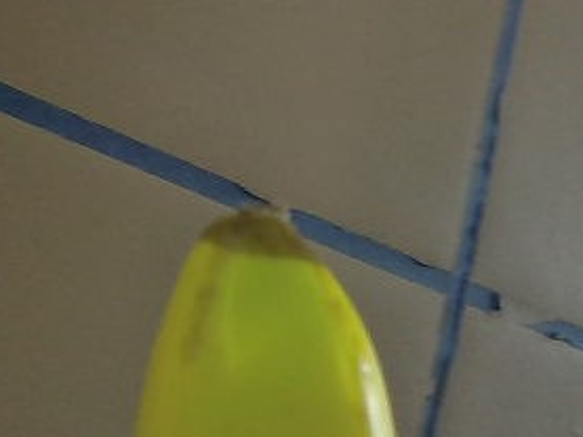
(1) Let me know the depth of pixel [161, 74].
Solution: That's 367 millimetres.
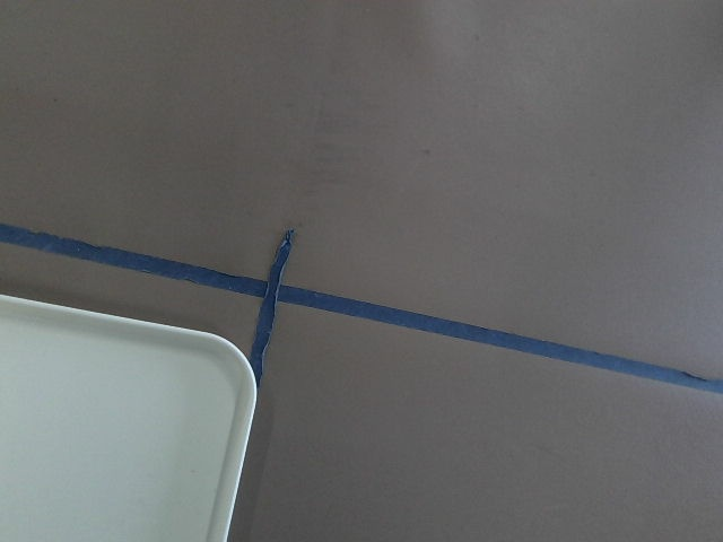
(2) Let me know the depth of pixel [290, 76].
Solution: That's 332 millimetres.
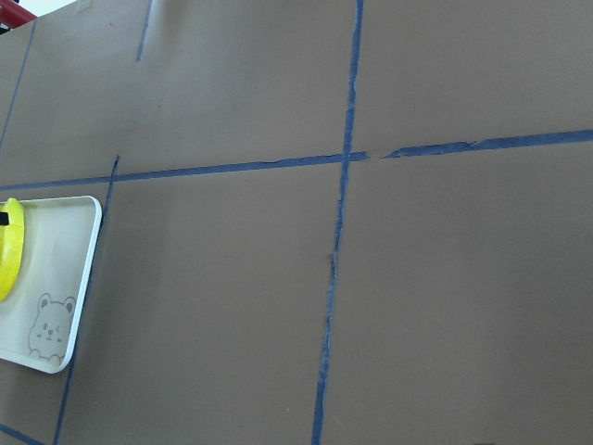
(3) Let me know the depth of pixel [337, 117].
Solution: That's 473 millimetres.
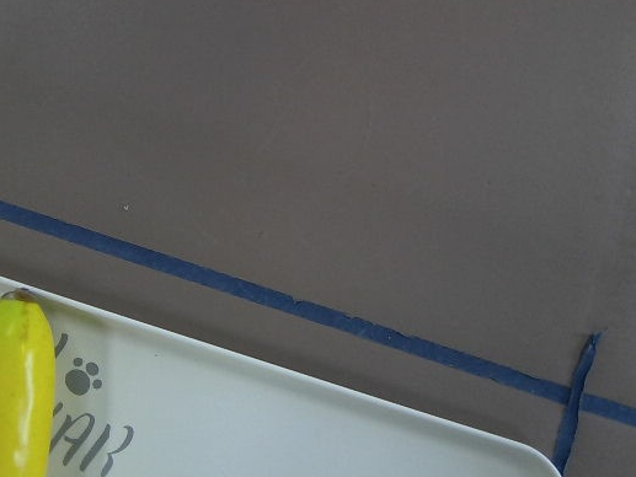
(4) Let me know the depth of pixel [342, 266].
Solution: That's 329 millimetres.
